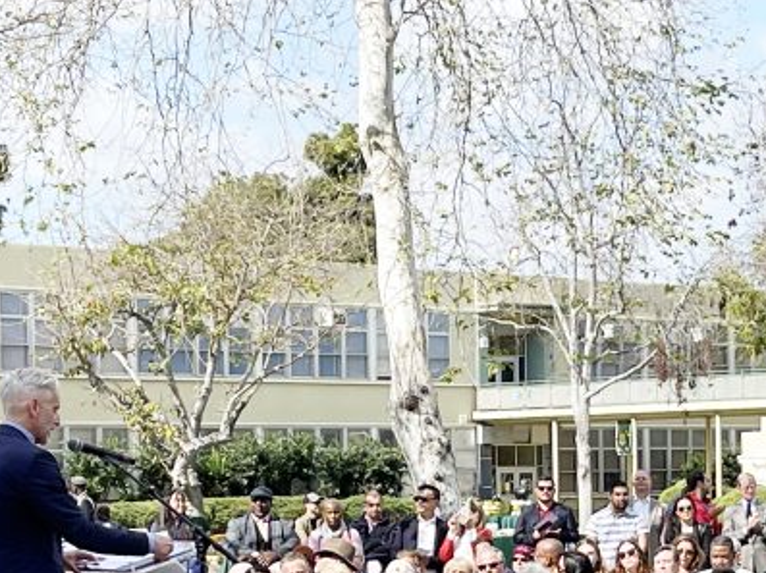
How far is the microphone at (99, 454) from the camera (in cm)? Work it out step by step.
Edges: (66, 442), (138, 464)
Physical span across the line of sight ≈ 33.9 cm
Span in the image = √((138 − 66)² + (464 − 442)²) = 75 px
Focal length ≈ 2270 px
Distance from the camera = focal length × physical span / span in the image = 2270 × 33.9 / 75 = 1026.0 cm
